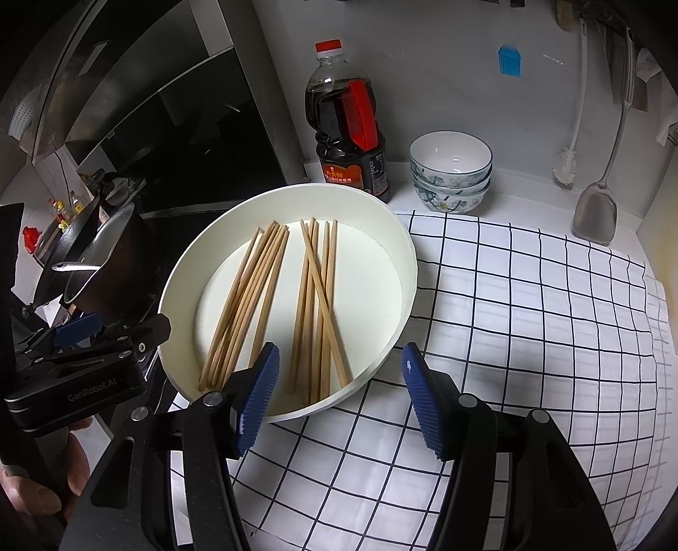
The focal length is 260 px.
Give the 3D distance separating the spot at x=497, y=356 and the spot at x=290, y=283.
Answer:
roughly 25.1 cm
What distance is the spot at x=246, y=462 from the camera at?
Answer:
roughly 21.7 cm
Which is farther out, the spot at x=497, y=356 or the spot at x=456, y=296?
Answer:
the spot at x=456, y=296
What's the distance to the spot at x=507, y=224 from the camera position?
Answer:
roughly 30.2 cm
